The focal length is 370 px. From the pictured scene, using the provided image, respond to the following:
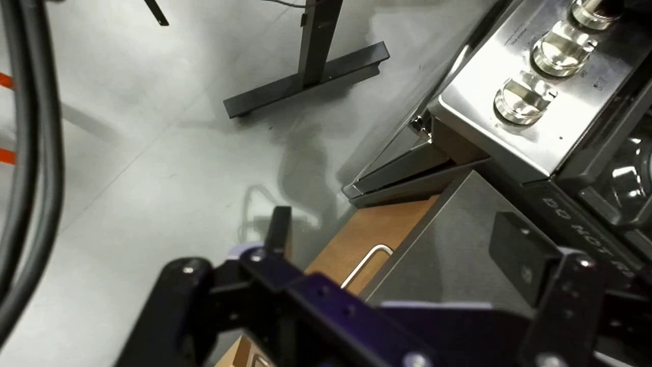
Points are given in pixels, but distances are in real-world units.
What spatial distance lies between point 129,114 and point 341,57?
76.1 centimetres

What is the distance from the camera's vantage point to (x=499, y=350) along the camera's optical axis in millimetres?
83

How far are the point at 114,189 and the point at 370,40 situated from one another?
3.447 ft

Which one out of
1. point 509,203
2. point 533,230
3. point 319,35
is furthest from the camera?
point 319,35

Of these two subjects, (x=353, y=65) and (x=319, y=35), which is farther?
(x=353, y=65)

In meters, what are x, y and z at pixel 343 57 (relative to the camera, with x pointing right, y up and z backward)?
(0.057, 0.441, -1.307)

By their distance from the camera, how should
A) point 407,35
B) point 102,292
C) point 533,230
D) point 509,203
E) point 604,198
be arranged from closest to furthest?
point 533,230, point 604,198, point 509,203, point 102,292, point 407,35

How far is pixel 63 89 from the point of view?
127.9cm

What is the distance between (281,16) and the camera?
1.392 meters

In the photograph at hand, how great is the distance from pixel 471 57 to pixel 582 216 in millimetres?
195

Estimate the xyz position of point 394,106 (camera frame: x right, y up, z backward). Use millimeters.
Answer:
(250, 283, -1375)

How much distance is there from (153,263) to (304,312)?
4.321 ft

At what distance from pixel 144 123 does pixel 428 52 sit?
3.498ft

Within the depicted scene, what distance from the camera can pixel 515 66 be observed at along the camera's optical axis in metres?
0.391

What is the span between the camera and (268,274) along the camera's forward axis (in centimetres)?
10.5

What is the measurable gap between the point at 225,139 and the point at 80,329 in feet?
2.528

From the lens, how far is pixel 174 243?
1.263 meters

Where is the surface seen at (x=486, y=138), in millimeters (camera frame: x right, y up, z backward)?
(163, 46, -381)

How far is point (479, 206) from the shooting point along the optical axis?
423mm

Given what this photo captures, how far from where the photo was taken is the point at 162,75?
1.324 metres

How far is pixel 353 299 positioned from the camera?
0.291 feet

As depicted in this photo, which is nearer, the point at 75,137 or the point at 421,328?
the point at 421,328

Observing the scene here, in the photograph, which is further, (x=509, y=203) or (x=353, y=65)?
(x=353, y=65)
